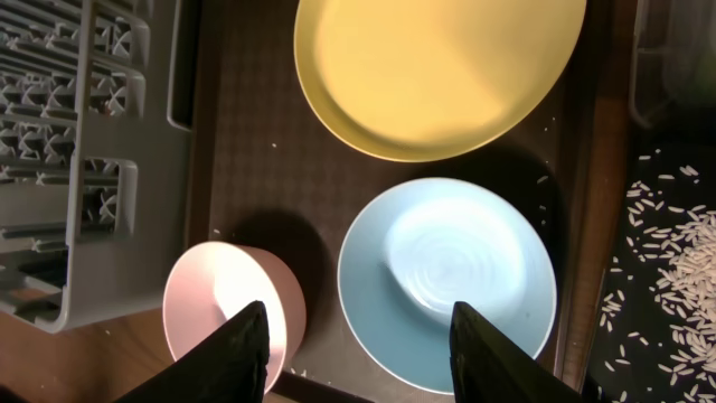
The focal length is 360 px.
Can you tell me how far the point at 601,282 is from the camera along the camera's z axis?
0.681ft

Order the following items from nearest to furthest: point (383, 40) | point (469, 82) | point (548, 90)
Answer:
point (548, 90)
point (469, 82)
point (383, 40)

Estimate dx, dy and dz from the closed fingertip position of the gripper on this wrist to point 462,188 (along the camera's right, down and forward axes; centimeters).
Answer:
(6.0, -4.1, 10.8)

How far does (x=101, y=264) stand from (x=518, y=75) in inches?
12.75

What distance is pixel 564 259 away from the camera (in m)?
0.214

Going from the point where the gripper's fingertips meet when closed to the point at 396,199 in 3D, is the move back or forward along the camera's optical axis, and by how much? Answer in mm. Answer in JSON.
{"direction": "forward", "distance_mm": 123}

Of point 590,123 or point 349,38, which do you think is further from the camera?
point 349,38

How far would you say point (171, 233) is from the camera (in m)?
0.322

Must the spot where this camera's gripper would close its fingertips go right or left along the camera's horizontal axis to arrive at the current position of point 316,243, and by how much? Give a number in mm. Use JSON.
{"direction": "left", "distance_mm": 30}

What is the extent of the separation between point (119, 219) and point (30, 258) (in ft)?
0.633

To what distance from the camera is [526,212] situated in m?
0.223

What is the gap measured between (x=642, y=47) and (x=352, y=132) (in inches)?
6.88

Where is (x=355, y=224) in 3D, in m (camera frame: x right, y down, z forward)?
(0.000, 0.015, 0.218)

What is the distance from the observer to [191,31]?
1.029 ft

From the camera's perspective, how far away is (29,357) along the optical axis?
455mm

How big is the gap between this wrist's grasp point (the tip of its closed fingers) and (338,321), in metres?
0.191

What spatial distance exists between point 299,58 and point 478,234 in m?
0.177

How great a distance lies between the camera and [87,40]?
0.248 m

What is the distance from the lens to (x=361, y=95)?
26.5cm

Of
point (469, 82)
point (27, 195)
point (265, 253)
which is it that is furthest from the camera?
point (27, 195)

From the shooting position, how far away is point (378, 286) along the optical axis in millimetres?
244

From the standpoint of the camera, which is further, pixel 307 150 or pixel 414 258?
pixel 307 150

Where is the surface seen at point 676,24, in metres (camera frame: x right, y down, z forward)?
(0.168, -0.092, 0.188)

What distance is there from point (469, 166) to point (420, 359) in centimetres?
12.6

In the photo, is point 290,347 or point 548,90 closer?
point 548,90

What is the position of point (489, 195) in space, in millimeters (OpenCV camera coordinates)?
(71, -2, 192)

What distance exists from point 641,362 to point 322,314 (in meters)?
0.202
